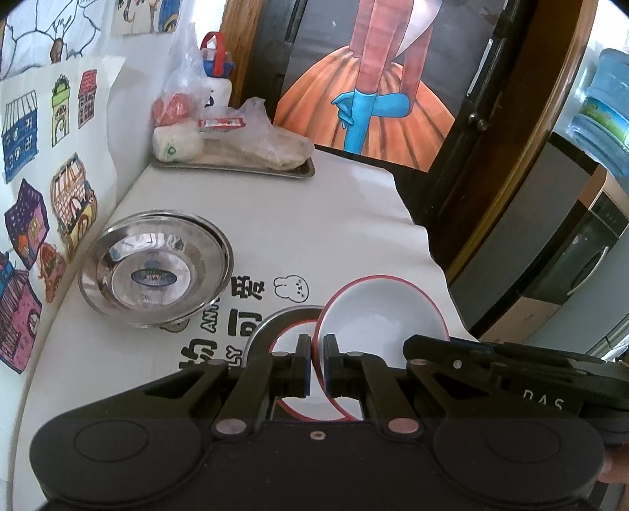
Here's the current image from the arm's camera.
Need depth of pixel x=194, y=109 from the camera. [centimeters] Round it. about 42 centimeters
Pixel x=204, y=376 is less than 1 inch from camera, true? no
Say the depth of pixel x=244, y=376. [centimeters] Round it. about 9 centimeters
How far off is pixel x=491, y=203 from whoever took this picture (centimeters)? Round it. about 86 centimeters
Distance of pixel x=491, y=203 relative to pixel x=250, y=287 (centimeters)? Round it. about 90 centimeters
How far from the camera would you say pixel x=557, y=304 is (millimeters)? about 779 millimeters
